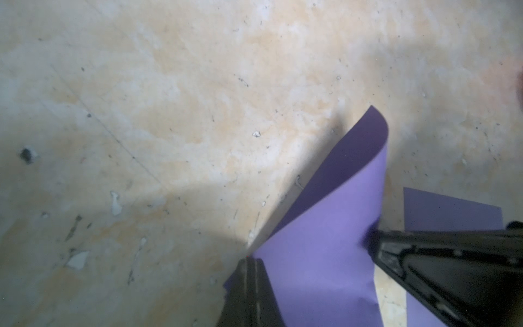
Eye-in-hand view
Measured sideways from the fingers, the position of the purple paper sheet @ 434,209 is 13 cm to the right.
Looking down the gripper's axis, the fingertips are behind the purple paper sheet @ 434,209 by 4 cm.
